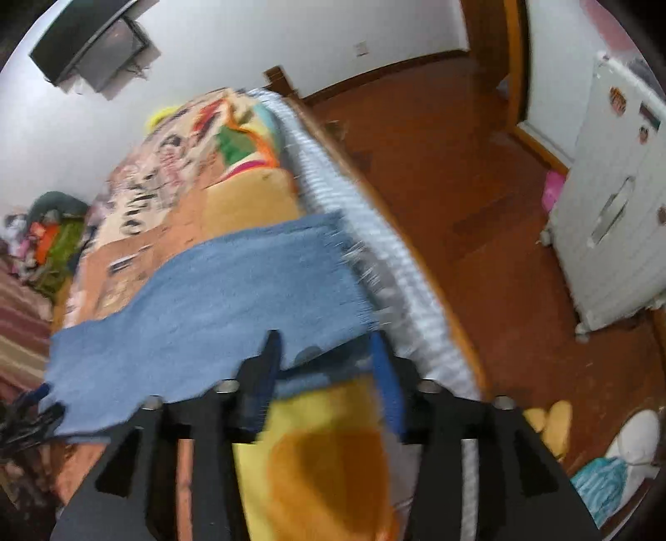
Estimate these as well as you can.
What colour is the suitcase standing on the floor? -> White
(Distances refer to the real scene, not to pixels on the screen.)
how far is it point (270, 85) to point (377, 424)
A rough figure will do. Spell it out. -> Nine hundred ninety-three millimetres.
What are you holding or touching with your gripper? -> Blue denim fabric
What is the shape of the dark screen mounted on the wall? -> Rectangular
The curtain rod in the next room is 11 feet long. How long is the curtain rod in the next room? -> The curtain rod in the next room is 11 feet long.
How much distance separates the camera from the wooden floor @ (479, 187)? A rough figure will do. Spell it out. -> Seven hundred seventy-nine millimetres.
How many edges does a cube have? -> Twelve edges
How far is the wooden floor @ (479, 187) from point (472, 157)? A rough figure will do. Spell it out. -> One hundred seventy-six millimetres.
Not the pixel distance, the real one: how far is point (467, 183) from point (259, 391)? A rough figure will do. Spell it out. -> Nine hundred eighty-five millimetres.
